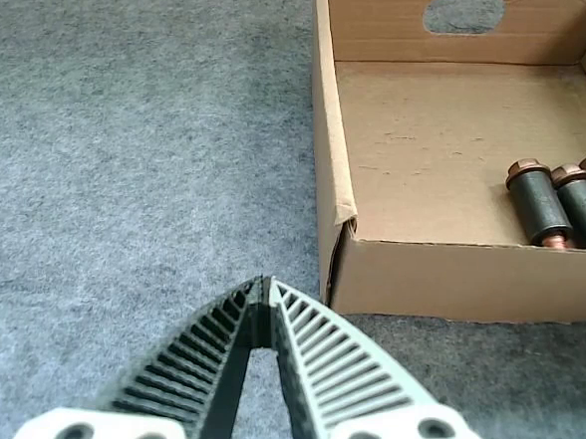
When you look at this picture and think about how far things are from the camera, which would you say is nearer, the cardboard box at (x=447, y=276) or the spot at pixel (x=468, y=45)? Reply in plain English. -> Pretty sure it's the cardboard box at (x=447, y=276).
When you look at this picture and think about how far things are from the camera, which would you say is nearer, the spot at pixel (x=320, y=16) or the spot at pixel (x=325, y=289)? Reply in plain English. -> Pretty sure it's the spot at pixel (x=325, y=289).
When you look at this picture and think about how far things are from the camera, which would you say is nearer, the spot at pixel (x=56, y=236) or the spot at pixel (x=133, y=437)? Reply in plain English. -> Pretty sure it's the spot at pixel (x=133, y=437).
When you look at this picture and think about how far things are from the camera, which would you say is nearer, the spot at pixel (x=180, y=410) or the spot at pixel (x=503, y=187)? Reply in plain English. -> Pretty sure it's the spot at pixel (x=180, y=410).
